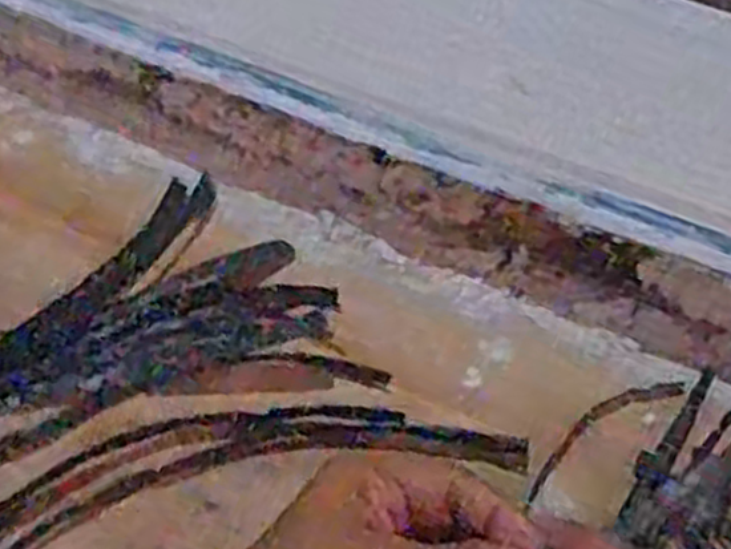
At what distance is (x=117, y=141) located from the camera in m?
0.58

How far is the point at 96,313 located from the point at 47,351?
0.03 m

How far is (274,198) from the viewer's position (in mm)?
561

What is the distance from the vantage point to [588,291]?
523 millimetres

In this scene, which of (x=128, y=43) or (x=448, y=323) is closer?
(x=448, y=323)

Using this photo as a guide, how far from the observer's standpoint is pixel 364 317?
516 mm

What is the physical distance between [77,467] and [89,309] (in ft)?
0.26

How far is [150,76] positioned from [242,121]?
0.190 feet

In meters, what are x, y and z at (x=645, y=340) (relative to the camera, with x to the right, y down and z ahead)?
(0.139, 0.033, 0.516)

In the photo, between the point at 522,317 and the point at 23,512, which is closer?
the point at 23,512

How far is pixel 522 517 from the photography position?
360mm

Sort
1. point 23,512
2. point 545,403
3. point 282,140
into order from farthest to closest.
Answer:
point 282,140
point 545,403
point 23,512

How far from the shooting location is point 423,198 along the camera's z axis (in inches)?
21.34

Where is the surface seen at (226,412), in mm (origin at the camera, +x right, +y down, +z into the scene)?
(-64, 63, 479)

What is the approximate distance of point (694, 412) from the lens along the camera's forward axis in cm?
49.1

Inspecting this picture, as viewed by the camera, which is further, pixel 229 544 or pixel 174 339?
pixel 174 339

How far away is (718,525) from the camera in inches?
18.24

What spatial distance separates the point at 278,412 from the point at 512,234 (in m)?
0.15

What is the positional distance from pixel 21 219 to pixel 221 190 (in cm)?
11.2

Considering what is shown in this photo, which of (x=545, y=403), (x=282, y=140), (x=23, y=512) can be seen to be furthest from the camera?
(x=282, y=140)

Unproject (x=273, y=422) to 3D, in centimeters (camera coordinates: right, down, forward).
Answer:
(-4.2, 6.8, 48.0)

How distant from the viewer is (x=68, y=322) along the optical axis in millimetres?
489

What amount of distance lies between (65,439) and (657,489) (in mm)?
265
